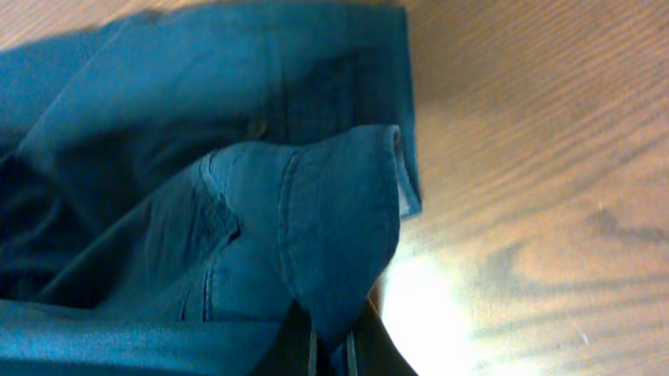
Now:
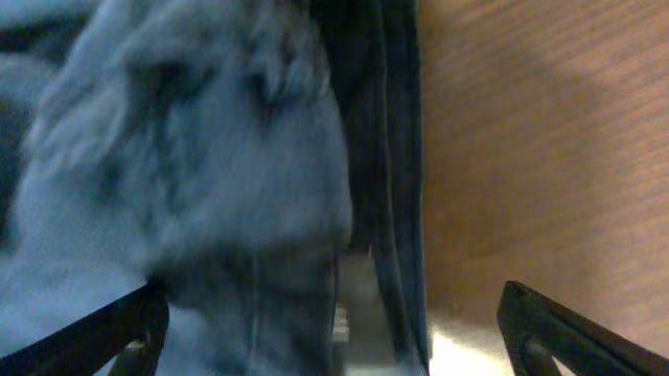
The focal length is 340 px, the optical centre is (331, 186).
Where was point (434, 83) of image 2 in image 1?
[433, 21]
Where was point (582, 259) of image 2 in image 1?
[506, 94]
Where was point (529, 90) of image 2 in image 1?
[477, 20]
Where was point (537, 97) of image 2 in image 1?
[481, 23]
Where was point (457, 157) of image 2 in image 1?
[447, 55]
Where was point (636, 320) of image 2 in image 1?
[528, 116]
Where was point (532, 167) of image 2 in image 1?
[481, 56]
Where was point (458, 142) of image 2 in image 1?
[447, 48]
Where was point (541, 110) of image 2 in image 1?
[483, 29]
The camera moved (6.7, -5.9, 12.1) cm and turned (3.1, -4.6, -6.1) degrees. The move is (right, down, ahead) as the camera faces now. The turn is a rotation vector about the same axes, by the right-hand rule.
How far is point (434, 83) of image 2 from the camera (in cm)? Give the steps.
Same point in image 1: (433, 21)
Lens distortion: small
Corrected for the turn = (433, 21) rotated by (-3.1, 4.6, 6.1) degrees = (477, 52)
Parallax in x = 477 − 434 = 43 px
Pixels from centre = 477 − 331 = 146 px
Depth = (focal length × move right − pixels from centre × move ahead) / parallax = (340 × 6.7 − 146 × 12.1) / 43 = (2278 − 1766.6) / 43 = 511.4 / 43 = 11.9 cm
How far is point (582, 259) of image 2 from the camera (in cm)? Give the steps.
Same point in image 1: (506, 94)
Lens distortion: small
Corrected for the turn = (506, 94) rotated by (-3.1, 4.6, 6.1) degrees = (548, 131)
Parallax in y = 131 − 259 = -128 px
Pixels from centre = 131 − 186 = -55 px
Depth = (focal length × move down − pixels from centre × move ahead) / parallax = (340 × (-5.9) − (-55) × 12.1) / (-128) = (-2006 − (-665.5)) / (-128) = -1340.5 / (-128) = 10.5 cm
